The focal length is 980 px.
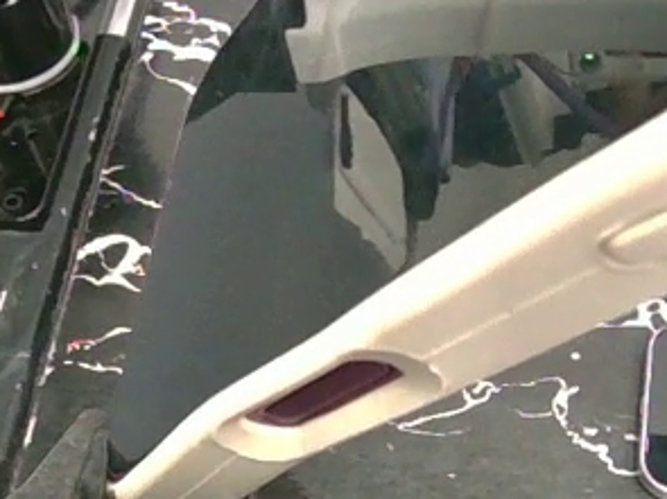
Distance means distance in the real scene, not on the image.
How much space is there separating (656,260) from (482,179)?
0.040 feet

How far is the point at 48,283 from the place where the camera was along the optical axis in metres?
0.411

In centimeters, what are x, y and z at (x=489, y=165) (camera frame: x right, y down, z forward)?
(1.0, -0.5, 6.7)

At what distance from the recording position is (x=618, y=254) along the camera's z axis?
0.200 ft

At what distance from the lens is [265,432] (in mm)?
92

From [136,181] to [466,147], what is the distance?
385mm

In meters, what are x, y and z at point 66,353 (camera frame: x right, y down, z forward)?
(-0.109, 0.043, 0.390)

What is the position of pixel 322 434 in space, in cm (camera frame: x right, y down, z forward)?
(-0.1, 1.7, 8.7)

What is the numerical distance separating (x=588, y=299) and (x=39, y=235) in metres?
0.390

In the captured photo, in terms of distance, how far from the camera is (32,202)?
16.99 inches

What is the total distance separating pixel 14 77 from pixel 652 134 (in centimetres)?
43.8

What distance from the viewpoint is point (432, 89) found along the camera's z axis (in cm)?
7.9

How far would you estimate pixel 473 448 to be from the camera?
0.363m

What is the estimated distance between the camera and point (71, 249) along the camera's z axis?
0.421 metres

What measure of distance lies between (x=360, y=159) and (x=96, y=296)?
33.9cm

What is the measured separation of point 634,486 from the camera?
354 millimetres

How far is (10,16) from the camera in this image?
1.404 ft
